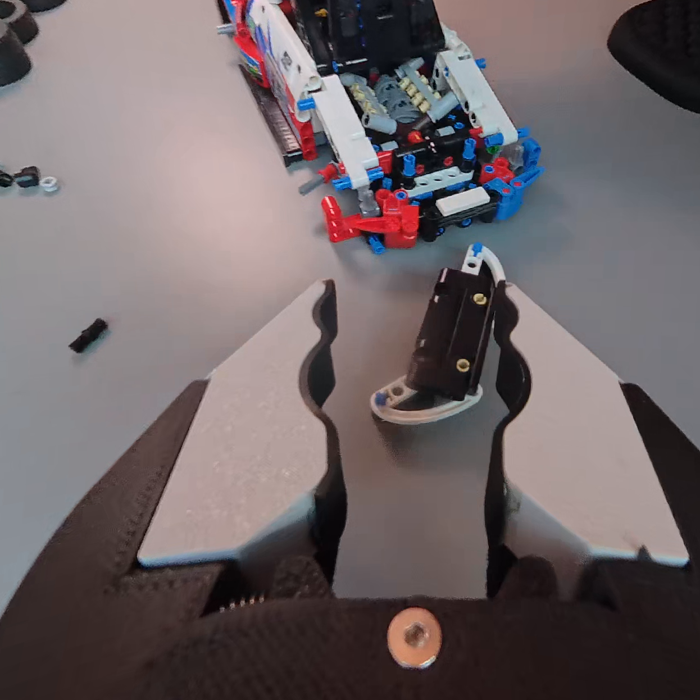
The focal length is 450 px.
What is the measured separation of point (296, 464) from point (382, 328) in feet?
0.425

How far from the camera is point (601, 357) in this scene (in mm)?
185

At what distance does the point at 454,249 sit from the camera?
0.220 meters

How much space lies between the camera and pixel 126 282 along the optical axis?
225mm

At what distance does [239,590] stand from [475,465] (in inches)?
4.70

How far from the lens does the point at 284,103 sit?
0.255m

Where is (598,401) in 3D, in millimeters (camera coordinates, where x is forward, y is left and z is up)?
(82, -49, -10)

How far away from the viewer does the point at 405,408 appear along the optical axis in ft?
0.594

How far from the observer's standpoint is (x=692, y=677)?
1.73 inches

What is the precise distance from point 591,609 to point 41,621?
0.066m

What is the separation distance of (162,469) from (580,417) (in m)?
0.073

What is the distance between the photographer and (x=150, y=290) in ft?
0.728

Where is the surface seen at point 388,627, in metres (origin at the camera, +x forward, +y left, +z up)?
(0.053, -0.005, -0.031)

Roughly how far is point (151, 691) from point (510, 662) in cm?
3.7

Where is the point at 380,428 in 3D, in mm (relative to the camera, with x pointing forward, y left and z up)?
(180, -14, -31)

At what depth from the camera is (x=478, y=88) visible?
0.726ft

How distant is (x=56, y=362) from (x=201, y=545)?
0.560 ft

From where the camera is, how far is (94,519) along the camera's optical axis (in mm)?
74
